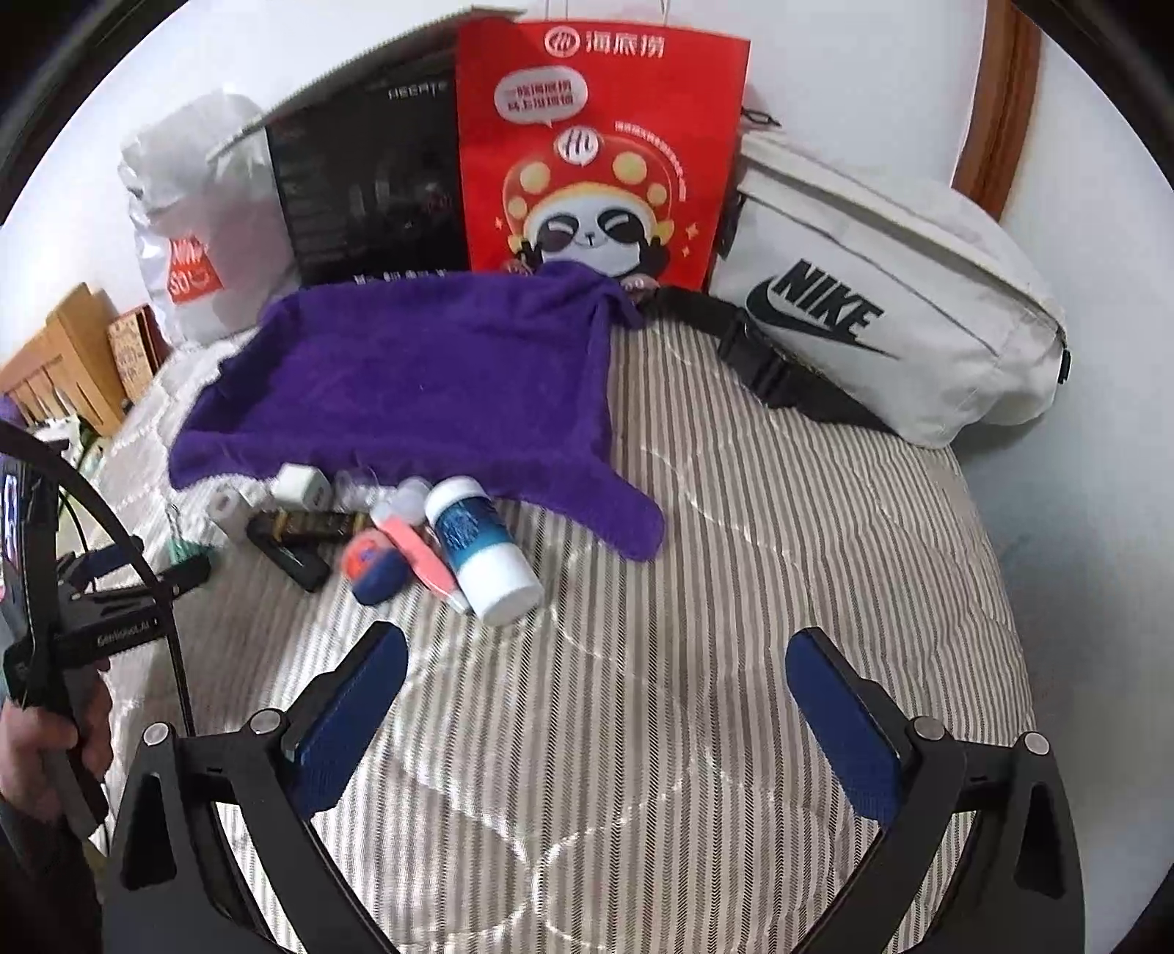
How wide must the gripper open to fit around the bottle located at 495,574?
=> 0.033 meters
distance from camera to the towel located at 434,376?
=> 0.329 meters
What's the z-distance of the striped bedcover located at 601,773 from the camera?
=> 0.183 meters
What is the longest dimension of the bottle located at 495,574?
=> 0.082 meters
